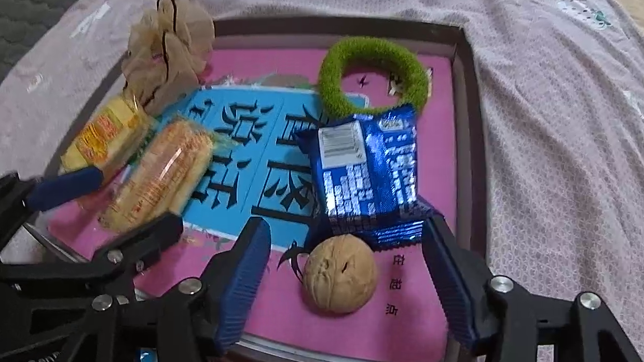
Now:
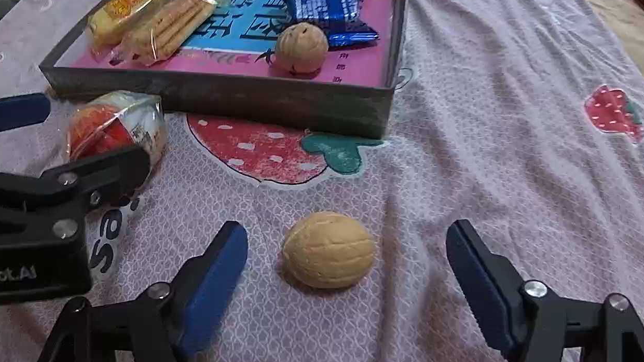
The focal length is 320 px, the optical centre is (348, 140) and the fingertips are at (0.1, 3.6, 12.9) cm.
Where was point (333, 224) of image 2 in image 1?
out of view
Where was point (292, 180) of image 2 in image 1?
out of view
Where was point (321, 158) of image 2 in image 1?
out of view
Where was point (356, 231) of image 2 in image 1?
out of view
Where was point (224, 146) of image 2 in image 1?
out of view
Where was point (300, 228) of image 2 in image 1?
out of view
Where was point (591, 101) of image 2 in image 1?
out of view
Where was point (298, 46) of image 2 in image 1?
[337, 296]
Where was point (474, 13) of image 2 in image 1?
[558, 136]
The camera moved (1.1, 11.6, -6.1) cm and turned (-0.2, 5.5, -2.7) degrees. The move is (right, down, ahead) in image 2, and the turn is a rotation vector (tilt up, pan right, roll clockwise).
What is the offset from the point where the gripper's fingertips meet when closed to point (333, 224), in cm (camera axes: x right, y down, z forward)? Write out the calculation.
Same point in image 1: out of view, so can't triangulate
Depth by eye ≈ 11.2 cm
Right of the camera = (x - centre x) × depth / focal length = (333 - 348) × 11.2 / 320 = -0.5 cm
Down from the camera = (y - centre y) × depth / focal length = (224 - 140) × 11.2 / 320 = 2.9 cm
Offset = (right, down, depth) - fingertips = (-0.5, 2.9, 11.2) - (0.1, 3.6, 12.9) = (-0.6, -0.7, -1.7) cm
Would closing now pinch that exact spot? maybe
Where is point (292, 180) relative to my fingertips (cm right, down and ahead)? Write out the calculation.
Same point in image 1: out of view, so can't triangulate
Depth by eye ≈ 15.3 cm
Right of the camera = (x - centre x) × depth / focal length = (292 - 348) × 15.3 / 320 = -2.7 cm
Down from the camera = (y - centre y) × depth / focal length = (180 - 140) × 15.3 / 320 = 1.9 cm
Offset = (right, down, depth) - fingertips = (-2.7, 1.9, 15.3) - (0.1, 3.6, 12.9) = (-2.8, -1.7, 2.4) cm
Would closing now pinch that exact spot? no
